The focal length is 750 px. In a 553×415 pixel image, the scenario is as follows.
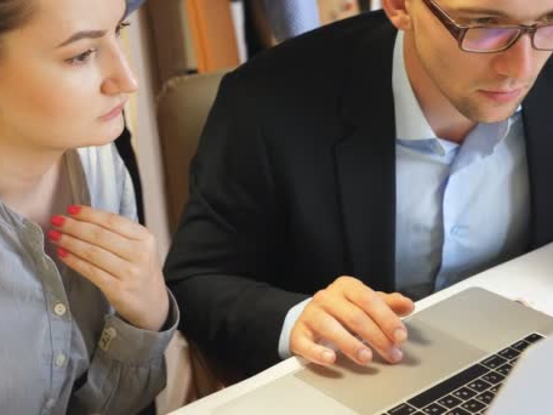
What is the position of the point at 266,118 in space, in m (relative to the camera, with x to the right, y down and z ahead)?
(-0.02, -0.13, 1.09)

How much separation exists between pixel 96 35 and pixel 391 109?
1.50 feet

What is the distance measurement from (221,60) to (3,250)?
1.16m

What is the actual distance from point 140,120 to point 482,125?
140 cm

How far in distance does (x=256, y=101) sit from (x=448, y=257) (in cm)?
38

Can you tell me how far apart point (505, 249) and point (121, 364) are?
2.04ft

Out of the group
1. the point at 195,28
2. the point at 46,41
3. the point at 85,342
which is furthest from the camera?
the point at 195,28

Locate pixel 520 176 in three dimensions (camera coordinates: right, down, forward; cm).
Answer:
(38, -5, 117)

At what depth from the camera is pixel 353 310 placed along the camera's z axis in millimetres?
868

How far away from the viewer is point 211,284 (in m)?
1.09

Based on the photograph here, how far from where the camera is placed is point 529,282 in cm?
104

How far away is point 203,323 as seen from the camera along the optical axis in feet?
3.53

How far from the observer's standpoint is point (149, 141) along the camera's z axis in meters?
2.34

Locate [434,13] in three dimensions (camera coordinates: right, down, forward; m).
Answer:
(0.20, -0.25, 0.96)

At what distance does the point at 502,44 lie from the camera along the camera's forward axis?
0.94m

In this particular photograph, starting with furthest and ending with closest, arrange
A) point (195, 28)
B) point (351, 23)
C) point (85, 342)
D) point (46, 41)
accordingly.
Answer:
point (195, 28) > point (351, 23) > point (85, 342) > point (46, 41)

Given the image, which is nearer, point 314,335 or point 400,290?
point 314,335

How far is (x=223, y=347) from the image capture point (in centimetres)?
107

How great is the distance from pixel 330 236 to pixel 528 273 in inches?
11.0

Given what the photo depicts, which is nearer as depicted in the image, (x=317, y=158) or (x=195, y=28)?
(x=317, y=158)

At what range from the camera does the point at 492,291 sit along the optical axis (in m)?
1.01

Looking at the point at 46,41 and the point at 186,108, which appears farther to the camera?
the point at 186,108

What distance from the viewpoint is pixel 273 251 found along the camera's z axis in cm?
119
